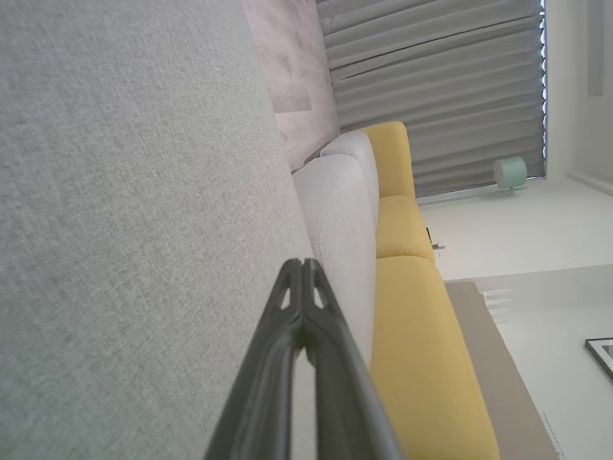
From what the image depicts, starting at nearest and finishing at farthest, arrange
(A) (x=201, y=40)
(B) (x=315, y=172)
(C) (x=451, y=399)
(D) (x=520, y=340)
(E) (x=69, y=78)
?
(E) (x=69, y=78)
(A) (x=201, y=40)
(C) (x=451, y=399)
(B) (x=315, y=172)
(D) (x=520, y=340)

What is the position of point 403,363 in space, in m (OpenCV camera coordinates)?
(0.313, 0.434, 0.995)

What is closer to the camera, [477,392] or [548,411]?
[477,392]

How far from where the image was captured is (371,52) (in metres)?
3.192

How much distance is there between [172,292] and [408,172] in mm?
2834

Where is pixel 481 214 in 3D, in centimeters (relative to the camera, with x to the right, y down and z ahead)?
(152.6, -13.1, 273.9)

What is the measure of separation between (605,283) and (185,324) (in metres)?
2.366

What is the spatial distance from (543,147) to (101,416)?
4.065 metres

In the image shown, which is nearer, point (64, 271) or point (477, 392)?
point (64, 271)

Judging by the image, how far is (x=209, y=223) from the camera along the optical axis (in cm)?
20.2

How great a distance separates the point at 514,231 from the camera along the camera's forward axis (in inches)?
90.74

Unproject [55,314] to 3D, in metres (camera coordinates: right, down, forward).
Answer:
(-0.089, 0.030, 0.105)

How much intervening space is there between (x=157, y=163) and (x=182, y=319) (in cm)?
8.5

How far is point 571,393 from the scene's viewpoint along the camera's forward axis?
1332 millimetres

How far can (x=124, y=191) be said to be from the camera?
0.465 feet

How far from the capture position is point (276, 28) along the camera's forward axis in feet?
5.595

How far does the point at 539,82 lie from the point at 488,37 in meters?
0.653

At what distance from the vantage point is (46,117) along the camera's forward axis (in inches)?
4.44

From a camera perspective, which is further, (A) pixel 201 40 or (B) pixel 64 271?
(A) pixel 201 40

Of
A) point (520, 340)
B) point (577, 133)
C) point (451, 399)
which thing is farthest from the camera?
point (577, 133)

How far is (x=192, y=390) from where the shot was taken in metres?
0.163

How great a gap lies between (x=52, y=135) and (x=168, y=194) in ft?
0.201

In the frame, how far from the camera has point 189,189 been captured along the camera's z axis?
188 millimetres
